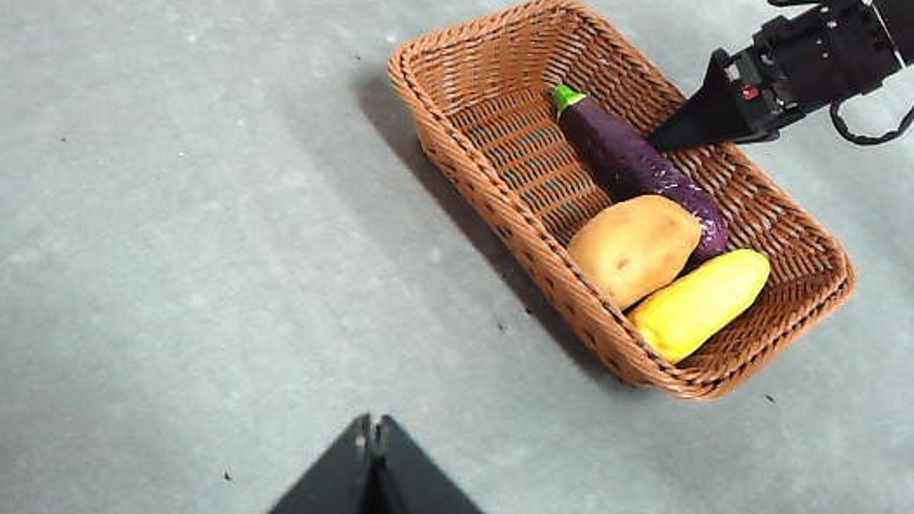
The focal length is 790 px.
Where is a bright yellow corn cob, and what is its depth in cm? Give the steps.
Location: (700, 304)
Endpoints: (686, 274), (726, 324)
Apparent span = sqrt((726 - 686)^2 + (324 - 274)^2) = 64 px
Real span ≈ 3.7 cm
Depth = focal length * real span / apparent span = 790 * 3.7 / 64 = 45.7 cm
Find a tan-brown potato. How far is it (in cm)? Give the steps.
Location: (634, 248)
Endpoints: (609, 206), (665, 284)
Apparent span = sqrt((665 - 609)^2 + (284 - 206)^2) = 96 px
Real span ≈ 5.8 cm
Depth = focal length * real span / apparent span = 790 * 5.8 / 96 = 47.7 cm
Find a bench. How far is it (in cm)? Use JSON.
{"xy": [101, 211], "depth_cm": 47.2}
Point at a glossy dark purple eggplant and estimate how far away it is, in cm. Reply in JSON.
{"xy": [639, 164], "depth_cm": 53.2}
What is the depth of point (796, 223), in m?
0.506
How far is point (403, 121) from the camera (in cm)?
57.6
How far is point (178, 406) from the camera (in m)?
0.414
